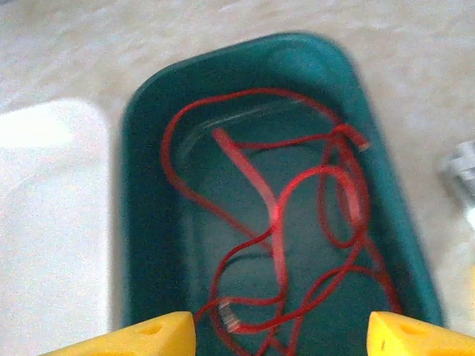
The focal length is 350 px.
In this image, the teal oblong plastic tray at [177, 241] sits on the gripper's left.
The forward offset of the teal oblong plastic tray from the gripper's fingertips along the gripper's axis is 14.8cm.
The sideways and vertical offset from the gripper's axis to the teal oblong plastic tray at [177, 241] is 7.6cm left and 6.7cm down.
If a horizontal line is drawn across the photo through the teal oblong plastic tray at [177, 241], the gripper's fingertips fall below it.
